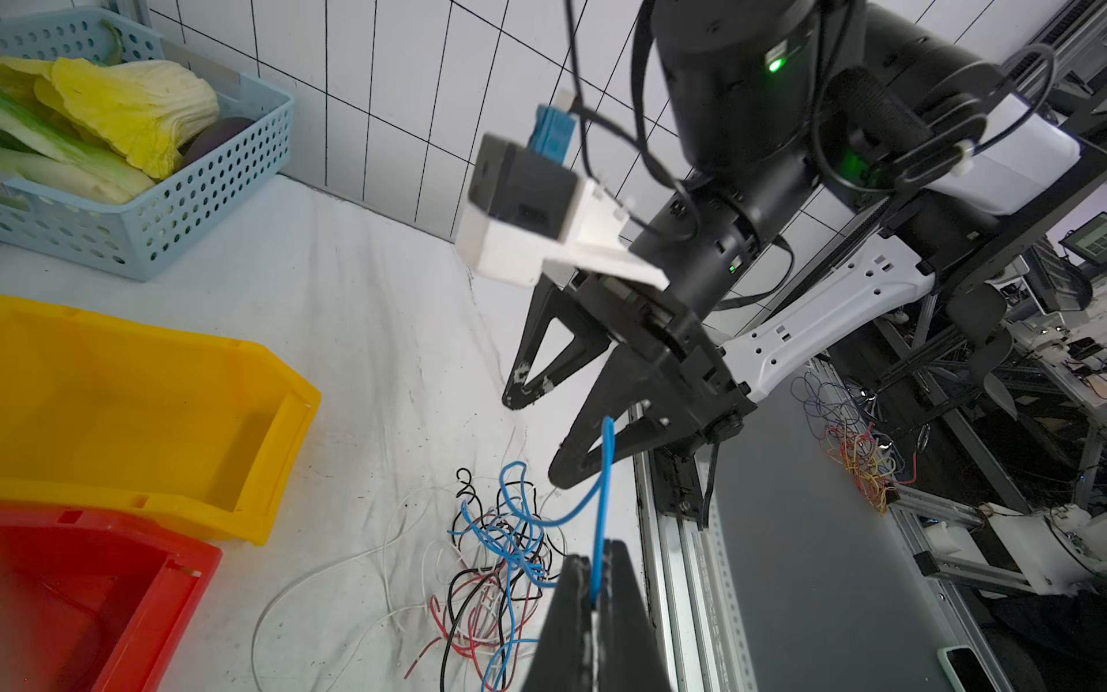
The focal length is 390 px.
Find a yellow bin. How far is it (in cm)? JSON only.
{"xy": [151, 421], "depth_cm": 29.8}
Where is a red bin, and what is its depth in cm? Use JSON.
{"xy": [136, 575], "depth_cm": 24.4}
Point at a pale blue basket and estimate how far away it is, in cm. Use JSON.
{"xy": [128, 239], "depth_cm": 32.1}
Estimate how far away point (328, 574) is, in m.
0.293
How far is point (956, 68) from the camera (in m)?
0.181
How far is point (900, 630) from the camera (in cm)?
52.3
